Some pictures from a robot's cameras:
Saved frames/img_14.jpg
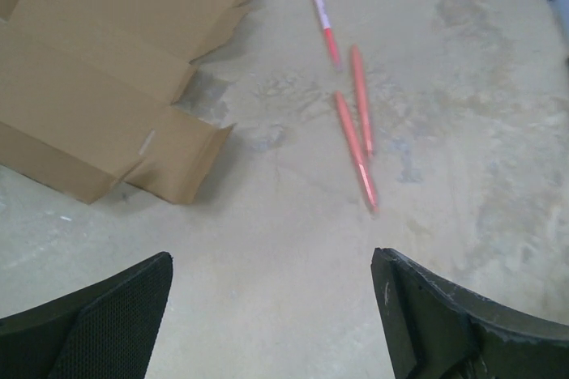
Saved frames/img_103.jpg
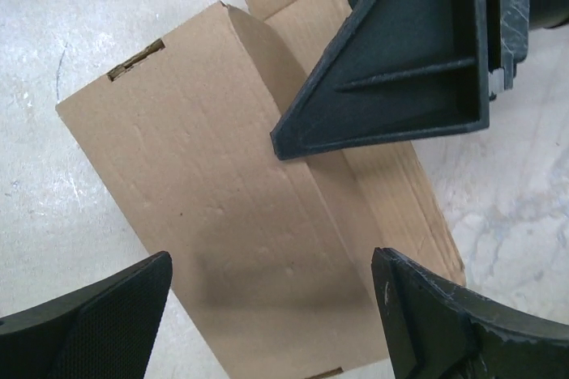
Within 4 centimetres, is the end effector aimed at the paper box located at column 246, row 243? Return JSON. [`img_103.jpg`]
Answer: {"estimate": true}
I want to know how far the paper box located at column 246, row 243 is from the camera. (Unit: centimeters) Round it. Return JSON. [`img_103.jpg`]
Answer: {"estimate_cm": 16}
